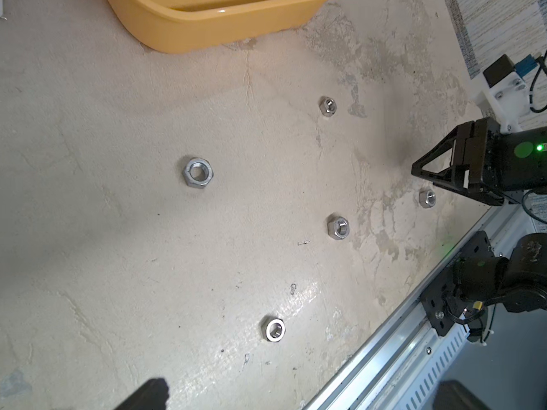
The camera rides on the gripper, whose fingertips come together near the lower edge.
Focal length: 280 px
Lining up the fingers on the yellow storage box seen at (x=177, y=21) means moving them 0.093 m to the left and 0.125 m up.
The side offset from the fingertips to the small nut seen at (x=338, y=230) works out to 0.039 m to the right.
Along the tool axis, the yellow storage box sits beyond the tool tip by 0.183 m.
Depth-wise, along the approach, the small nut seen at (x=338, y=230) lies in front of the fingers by 0.243 m.
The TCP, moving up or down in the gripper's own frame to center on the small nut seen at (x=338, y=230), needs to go 0.061 m down.
